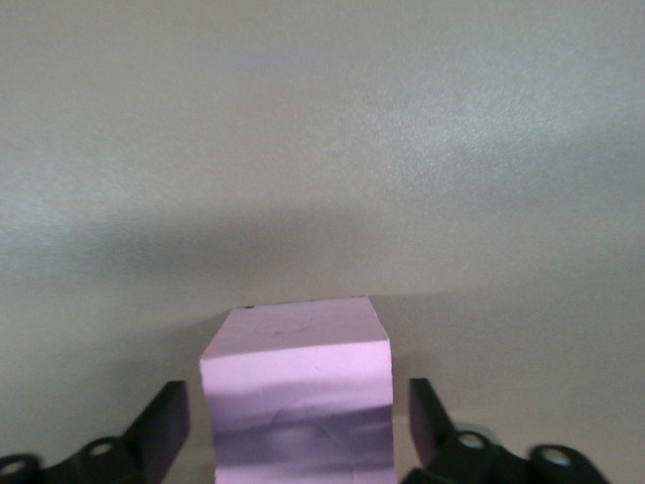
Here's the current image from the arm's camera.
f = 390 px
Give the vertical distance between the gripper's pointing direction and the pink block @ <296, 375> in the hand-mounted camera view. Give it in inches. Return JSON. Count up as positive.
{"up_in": 0.9}
